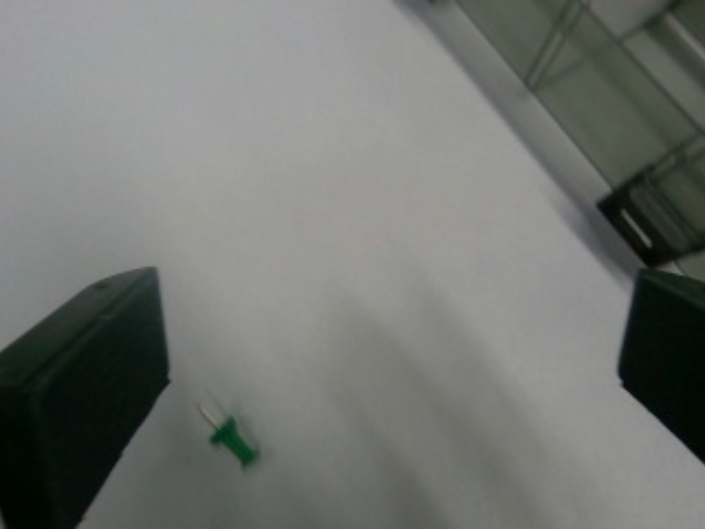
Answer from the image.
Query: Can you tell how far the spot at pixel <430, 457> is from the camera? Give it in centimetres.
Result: Estimated at 13.7 centimetres.
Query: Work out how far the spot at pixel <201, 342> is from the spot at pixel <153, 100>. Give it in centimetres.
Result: I'd say 8.6 centimetres.
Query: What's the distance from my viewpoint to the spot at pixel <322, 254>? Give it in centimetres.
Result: Close to 15.1 centimetres.
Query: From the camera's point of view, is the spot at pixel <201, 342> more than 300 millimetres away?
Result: no
